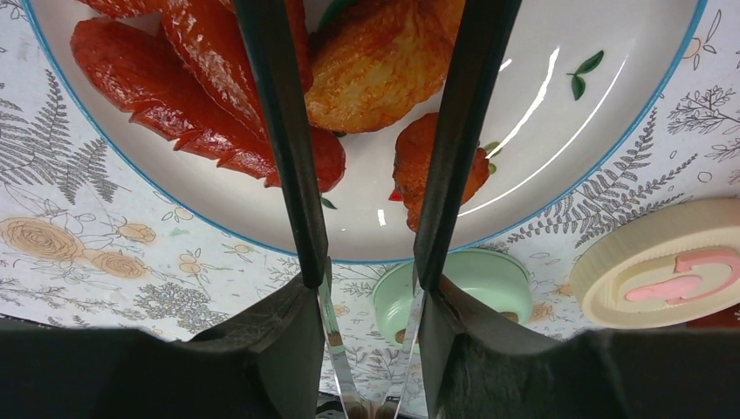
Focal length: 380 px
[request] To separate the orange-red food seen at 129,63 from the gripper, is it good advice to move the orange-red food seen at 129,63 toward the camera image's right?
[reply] No.
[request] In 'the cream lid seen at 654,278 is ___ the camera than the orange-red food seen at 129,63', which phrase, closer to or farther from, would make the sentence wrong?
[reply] Closer to.
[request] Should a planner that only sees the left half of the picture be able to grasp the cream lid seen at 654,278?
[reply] No.
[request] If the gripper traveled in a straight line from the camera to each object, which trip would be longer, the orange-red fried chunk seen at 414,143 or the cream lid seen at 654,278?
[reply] The cream lid.
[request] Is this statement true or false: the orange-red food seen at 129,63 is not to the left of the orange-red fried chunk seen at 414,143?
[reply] False.
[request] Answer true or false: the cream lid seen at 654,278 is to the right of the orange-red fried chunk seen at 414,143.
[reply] True.
